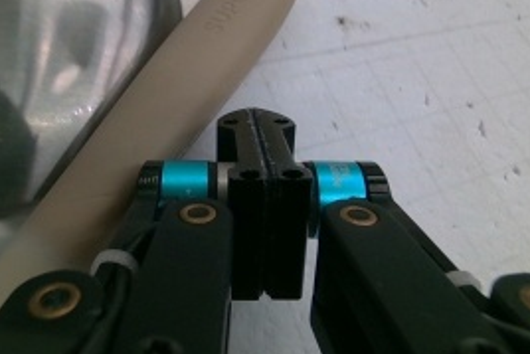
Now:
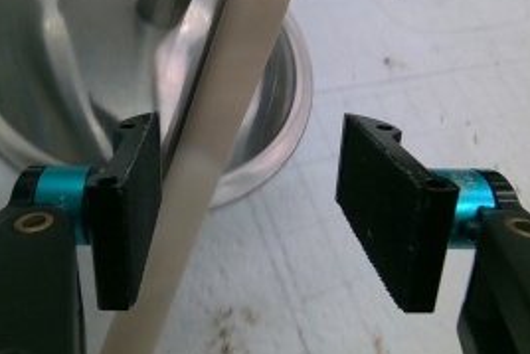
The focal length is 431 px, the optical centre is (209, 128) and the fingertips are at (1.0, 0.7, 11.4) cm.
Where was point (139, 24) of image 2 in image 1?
out of view
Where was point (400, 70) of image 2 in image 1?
[362, 32]
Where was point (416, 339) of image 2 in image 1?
out of view
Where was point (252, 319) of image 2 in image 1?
out of view
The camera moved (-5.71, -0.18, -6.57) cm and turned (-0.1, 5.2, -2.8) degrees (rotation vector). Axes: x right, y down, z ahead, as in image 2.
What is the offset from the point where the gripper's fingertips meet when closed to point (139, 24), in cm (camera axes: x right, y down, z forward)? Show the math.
Match in image 1: out of view, so can't triangulate
Estimated depth ~ 16.3 cm
Right of the camera = (x - centre x) * depth / focal length = (139 - 209) * 16.3 / 431 = -2.6 cm
Down from the camera = (y - centre y) * depth / focal length = (24 - 128) * 16.3 / 431 = -3.9 cm
Offset = (right, down, depth) - fingertips = (-2.6, -3.9, 16.3) - (1.0, 0.7, 11.4) = (-3.6, -4.6, 4.9) cm
Would closing now pinch that exact spot? no
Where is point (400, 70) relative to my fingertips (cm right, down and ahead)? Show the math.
Match in image 1: (362, 32)
Lens distortion: small
Without the rotation = (362, 32) rotated by (0.1, -5.2, 2.8) degrees = (324, 40)
Parallax in x = 324 - 400 = -76 px
Pixels from centre = 324 - 209 = 115 px
Depth = (focal length * move right - pixels from centre * move ahead) / parallax = (431 * (-5.71) - 115 * (-6.57)) / (-76) = (-2461.01 - (-755.55)) / (-76) = -1705.46 / (-76) = 22.4 cm
Right of the camera = (x - centre x) * depth / focal length = (400 - 209) * 22.4 / 431 = 9.9 cm
Down from the camera = (y - centre y) * depth / focal length = (70 - 128) * 22.4 / 431 = -3.0 cm
Offset = (right, down, depth) - fingertips = (9.9, -3.0, 22.4) - (1.0, 0.7, 11.4) = (8.9, -3.7, 11.0) cm
Would closing now pinch that exact spot? no
